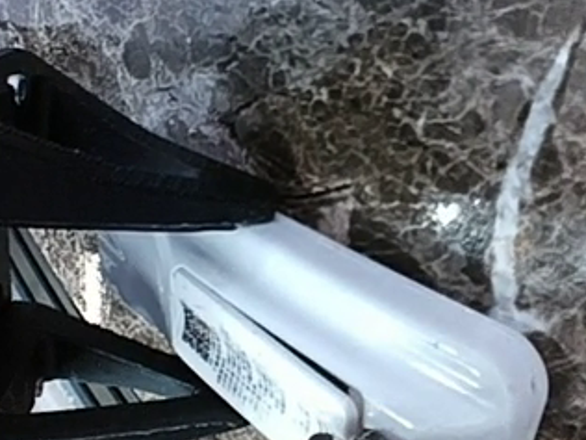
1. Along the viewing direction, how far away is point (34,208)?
roughly 0.107 m
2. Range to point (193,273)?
roughly 0.132 m
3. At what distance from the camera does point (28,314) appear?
roughly 0.172 m
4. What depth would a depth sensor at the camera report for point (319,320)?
roughly 0.108 m
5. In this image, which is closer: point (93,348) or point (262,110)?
point (262,110)
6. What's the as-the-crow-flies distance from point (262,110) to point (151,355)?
roughly 0.072 m
